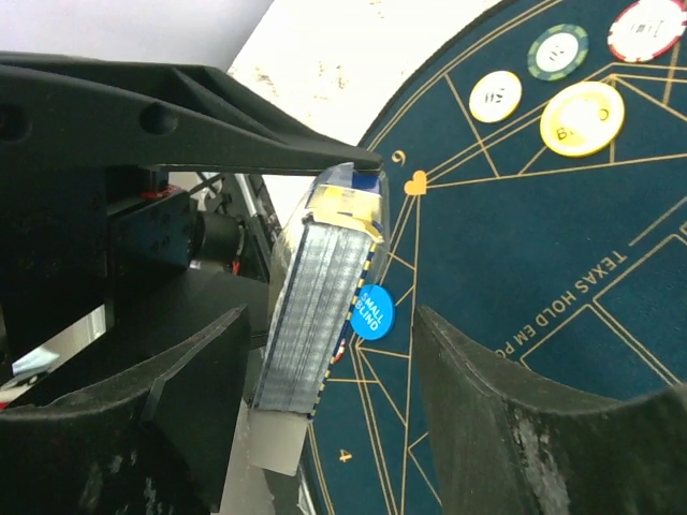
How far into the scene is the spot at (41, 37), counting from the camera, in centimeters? 53 cm.
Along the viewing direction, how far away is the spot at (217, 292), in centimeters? 18 cm.
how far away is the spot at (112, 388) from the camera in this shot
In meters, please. 0.08 m.
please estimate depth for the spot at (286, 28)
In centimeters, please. 52 cm.
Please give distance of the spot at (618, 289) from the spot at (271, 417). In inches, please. 9 in.
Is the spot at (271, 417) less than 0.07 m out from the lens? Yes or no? No.
